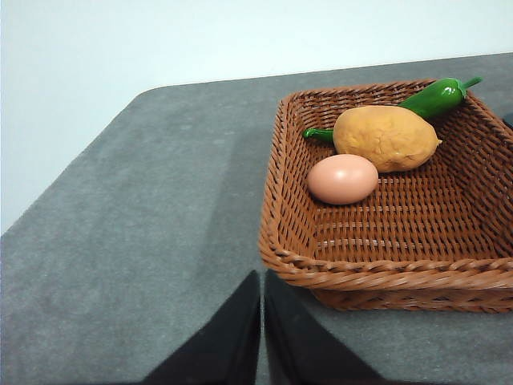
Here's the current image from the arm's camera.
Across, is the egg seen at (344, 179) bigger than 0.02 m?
Yes
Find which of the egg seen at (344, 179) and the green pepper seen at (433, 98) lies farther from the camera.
The green pepper
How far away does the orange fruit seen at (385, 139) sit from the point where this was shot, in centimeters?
32 cm
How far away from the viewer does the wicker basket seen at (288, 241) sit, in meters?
0.24 m
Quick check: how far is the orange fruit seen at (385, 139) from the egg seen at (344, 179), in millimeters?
58 mm
